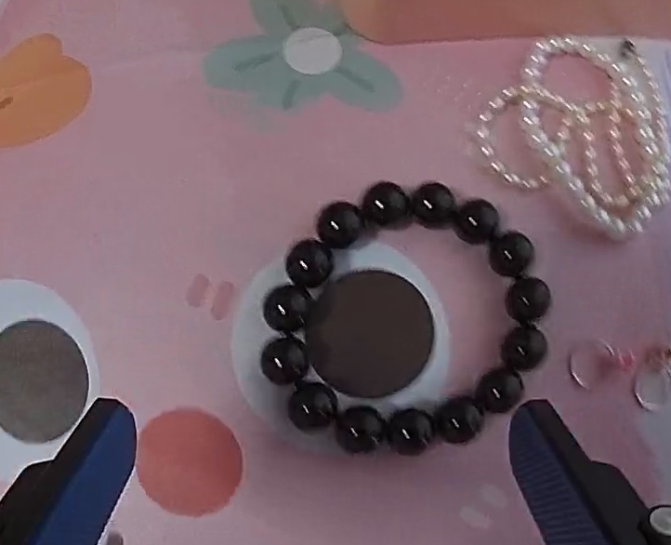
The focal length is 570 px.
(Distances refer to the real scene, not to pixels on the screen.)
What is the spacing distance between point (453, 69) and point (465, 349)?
0.343ft

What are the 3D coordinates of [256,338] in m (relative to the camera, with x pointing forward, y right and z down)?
(0.179, -0.025, 0.021)

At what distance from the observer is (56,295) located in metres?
0.177

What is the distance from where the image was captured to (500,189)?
0.196 m

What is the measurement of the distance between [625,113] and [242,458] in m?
0.193

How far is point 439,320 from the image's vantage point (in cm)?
18.4

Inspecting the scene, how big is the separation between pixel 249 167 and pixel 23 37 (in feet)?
0.381

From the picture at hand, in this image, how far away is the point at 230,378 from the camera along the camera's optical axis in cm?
17.6

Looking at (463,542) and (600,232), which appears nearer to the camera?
(463,542)

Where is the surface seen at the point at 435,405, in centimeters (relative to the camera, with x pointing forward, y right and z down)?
(17.8, 3.2, 4.3)

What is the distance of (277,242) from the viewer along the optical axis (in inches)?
7.31

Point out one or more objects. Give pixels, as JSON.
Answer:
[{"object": "black bead bracelet", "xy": [407, 317]}, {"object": "pearl necklace", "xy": [581, 138]}]

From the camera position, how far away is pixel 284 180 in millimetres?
190

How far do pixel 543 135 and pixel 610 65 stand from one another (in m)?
0.052

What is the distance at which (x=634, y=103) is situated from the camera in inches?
7.96

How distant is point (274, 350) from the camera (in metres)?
0.169

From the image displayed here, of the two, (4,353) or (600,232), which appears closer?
(4,353)

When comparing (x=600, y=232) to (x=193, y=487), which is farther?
(x=600, y=232)
